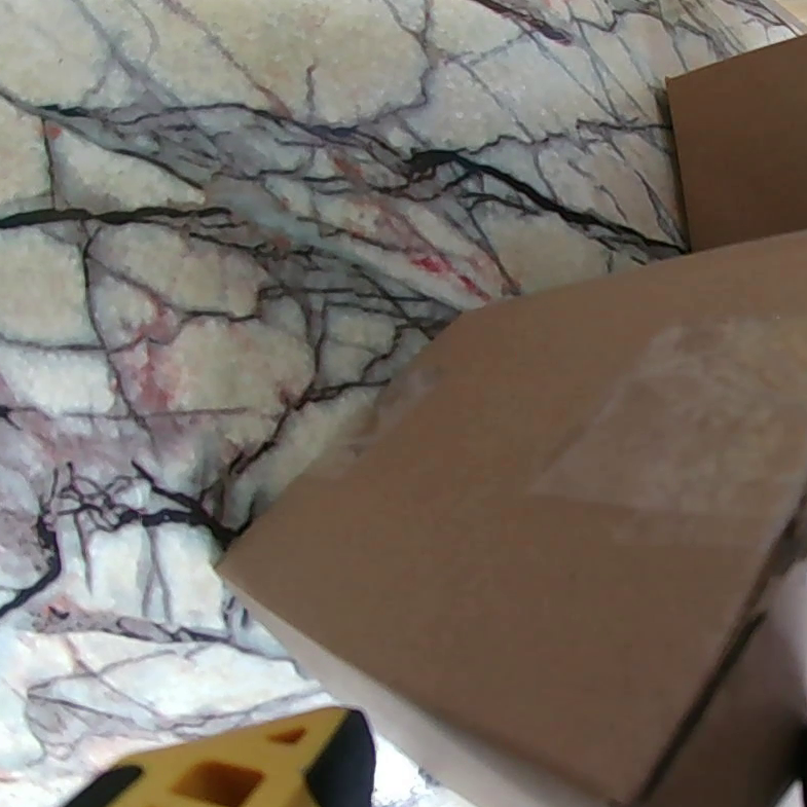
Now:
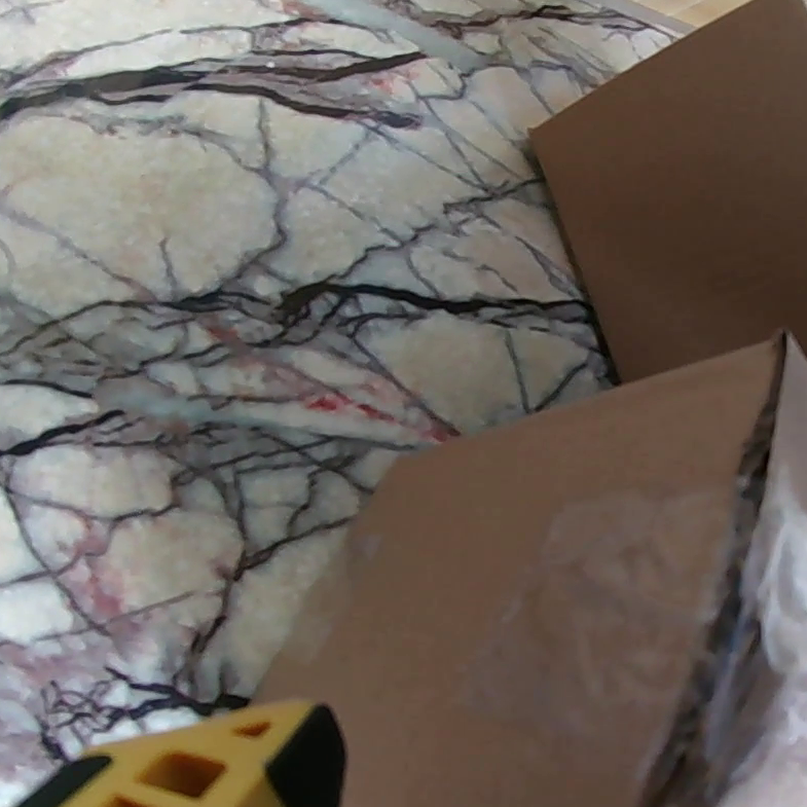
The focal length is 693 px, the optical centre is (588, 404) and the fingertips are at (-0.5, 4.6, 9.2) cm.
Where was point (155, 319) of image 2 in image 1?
[285, 135]
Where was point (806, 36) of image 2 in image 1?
out of view
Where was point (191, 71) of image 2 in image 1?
out of view
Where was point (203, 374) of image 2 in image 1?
[318, 200]
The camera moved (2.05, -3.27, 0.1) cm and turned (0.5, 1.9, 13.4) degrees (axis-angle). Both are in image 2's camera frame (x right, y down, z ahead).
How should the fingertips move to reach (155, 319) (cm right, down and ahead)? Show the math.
Match in image 1: (285, 135)
Lens distortion: too large to triangulate
Estimated depth: about 19.5 cm
Right of the camera: about -14.5 cm
Down from the camera: about -2.9 cm
Offset = (right, down, depth) - fingertips = (-14.5, -2.9, 19.5) - (-0.5, 4.6, 9.2) = (-14.0, -7.5, 10.3) cm
Would closing now pinch that exact spot? no
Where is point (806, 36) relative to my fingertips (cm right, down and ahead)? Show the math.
Match in image 1: out of view, so can't triangulate
Estimated depth: about 23.9 cm
Right of the camera: about 8.9 cm
Down from the camera: about -15.0 cm
Offset = (right, down, depth) - fingertips = (8.9, -15.0, 23.9) - (-0.5, 4.6, 9.2) = (9.4, -19.6, 14.7) cm
Would closing now pinch that exact spot? no
